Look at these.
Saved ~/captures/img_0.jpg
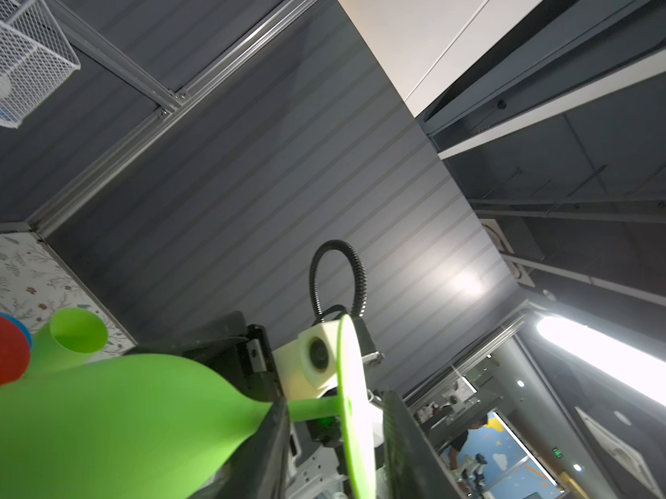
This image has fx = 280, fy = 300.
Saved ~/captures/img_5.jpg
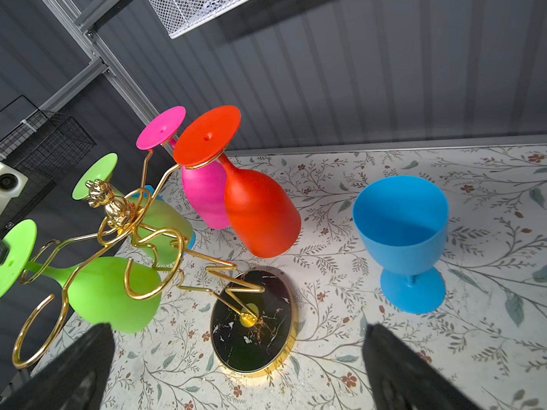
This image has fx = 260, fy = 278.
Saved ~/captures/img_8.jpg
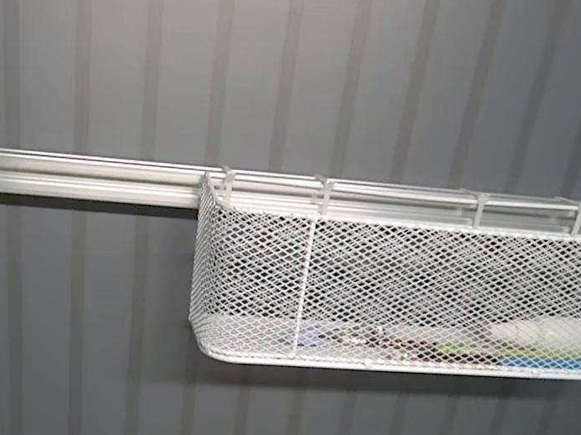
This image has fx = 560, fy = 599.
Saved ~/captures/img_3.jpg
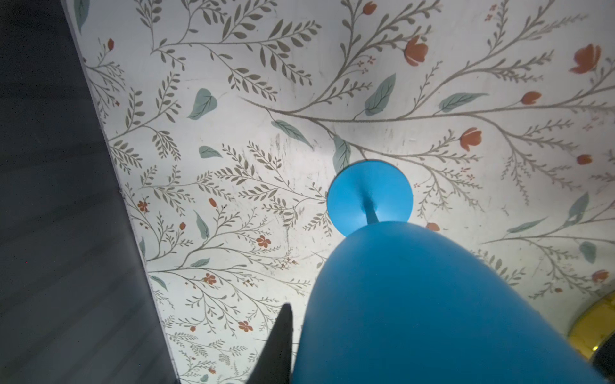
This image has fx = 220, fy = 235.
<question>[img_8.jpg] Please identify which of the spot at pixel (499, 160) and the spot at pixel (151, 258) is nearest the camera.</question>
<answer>the spot at pixel (151, 258)</answer>
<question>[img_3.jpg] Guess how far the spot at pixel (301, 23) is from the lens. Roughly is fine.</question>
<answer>16 centimeters</answer>
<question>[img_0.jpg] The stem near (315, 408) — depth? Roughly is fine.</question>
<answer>11 centimeters</answer>
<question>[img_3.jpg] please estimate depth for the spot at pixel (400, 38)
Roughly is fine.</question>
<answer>15 centimeters</answer>
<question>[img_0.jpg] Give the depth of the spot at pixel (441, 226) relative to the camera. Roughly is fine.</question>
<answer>79 centimeters</answer>
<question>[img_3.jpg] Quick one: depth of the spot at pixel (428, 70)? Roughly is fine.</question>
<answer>15 centimeters</answer>
